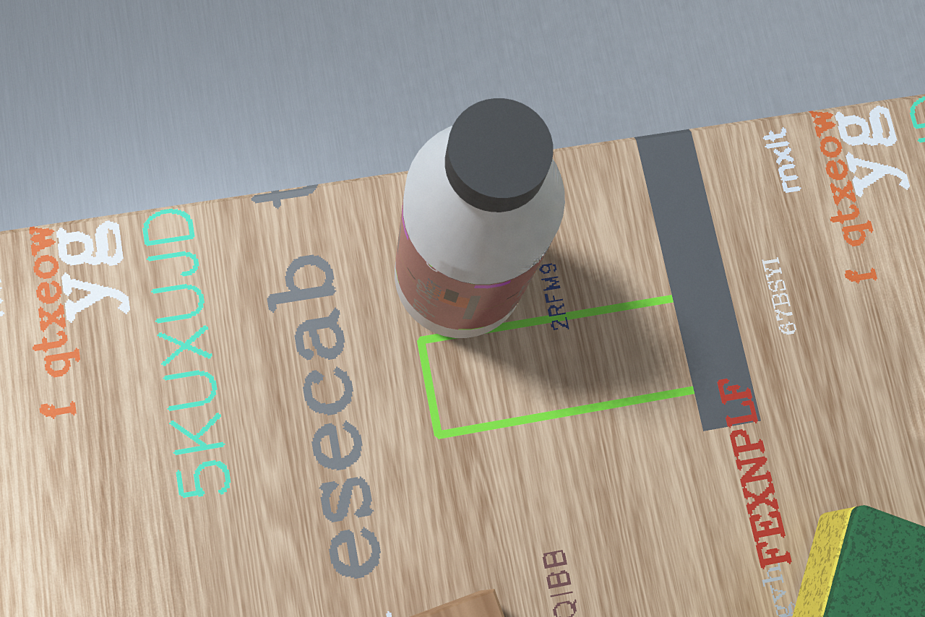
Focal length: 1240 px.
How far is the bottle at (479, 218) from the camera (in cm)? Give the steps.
Physical size ≈ 4.9 cm
Edge pixels: (406, 178), (544, 254)
Apparent size = √((544 - 406)² + (254 - 178)²) = 158 px
Depth = focal length · physical size / apparent size = 1240 · 4.9 / 158 = 38.5 cm
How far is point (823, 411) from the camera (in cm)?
48.4
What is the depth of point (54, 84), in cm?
141.8
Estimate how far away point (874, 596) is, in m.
0.431
